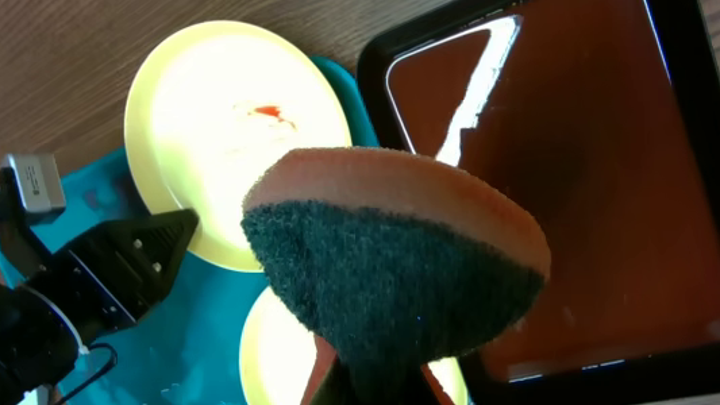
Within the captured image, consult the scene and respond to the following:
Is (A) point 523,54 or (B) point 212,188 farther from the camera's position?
(B) point 212,188

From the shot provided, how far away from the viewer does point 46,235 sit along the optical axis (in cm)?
43.9

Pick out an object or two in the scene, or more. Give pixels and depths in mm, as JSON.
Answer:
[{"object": "sponge", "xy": [397, 259], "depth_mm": 69}]

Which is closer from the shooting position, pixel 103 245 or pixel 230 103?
pixel 103 245

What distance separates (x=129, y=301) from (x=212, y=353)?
0.138 meters

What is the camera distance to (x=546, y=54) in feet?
0.911

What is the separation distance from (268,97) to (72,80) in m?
0.207

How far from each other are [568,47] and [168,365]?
43.0 centimetres

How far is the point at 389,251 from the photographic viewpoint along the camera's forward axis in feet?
0.227

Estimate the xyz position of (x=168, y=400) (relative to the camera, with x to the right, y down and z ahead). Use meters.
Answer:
(-0.188, 0.194, 0.428)

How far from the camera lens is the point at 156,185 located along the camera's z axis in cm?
36.0

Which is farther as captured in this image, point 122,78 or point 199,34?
point 122,78

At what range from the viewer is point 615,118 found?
0.272m

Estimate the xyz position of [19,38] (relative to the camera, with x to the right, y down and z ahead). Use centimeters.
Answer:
(-31.1, -15.0, 41.0)

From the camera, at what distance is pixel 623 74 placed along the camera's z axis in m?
0.267

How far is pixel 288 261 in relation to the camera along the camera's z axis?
0.076 meters

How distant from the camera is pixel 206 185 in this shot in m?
0.359

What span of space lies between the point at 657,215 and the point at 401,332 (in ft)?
0.895
